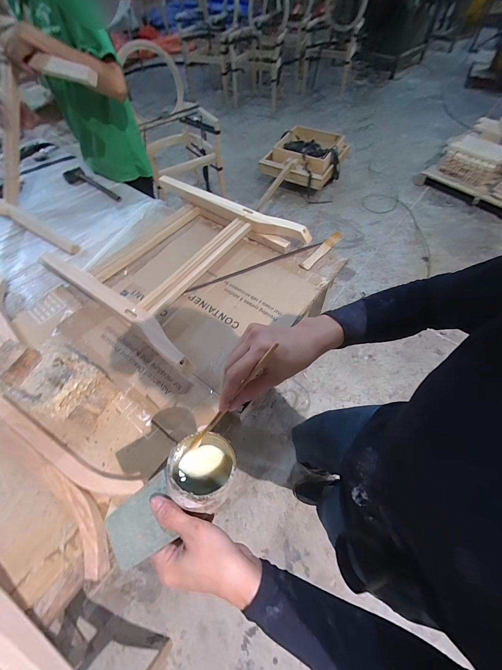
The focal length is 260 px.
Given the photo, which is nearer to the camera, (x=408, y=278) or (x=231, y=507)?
(x=231, y=507)

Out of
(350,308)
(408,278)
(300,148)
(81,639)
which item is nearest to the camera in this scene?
(350,308)

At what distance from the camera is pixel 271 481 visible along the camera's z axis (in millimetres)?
1214

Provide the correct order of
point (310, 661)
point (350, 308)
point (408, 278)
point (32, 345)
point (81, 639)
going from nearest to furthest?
point (310, 661)
point (350, 308)
point (32, 345)
point (81, 639)
point (408, 278)

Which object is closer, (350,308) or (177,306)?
(350,308)

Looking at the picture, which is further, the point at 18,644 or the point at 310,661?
the point at 18,644

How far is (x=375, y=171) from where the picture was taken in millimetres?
2352

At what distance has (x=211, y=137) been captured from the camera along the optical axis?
78.66 inches

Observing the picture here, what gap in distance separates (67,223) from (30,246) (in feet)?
0.50

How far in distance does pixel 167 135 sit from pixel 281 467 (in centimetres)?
264.3

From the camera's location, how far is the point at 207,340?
0.70 meters

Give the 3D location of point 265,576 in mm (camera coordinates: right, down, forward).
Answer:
(14, 240, 264)

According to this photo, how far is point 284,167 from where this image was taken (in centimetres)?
212.7

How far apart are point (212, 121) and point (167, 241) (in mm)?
1573

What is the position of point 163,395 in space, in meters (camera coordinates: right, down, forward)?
(-0.205, 0.141, 0.618)

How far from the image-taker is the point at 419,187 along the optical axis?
85.64 inches

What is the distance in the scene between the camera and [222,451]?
1.173 ft

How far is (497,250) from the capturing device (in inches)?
71.30

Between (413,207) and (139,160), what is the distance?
2045 mm

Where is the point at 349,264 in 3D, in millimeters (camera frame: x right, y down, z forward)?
(682, -484, 1828)

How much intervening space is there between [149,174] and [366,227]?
5.142ft

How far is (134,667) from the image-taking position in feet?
3.04

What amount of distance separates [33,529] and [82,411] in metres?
0.22
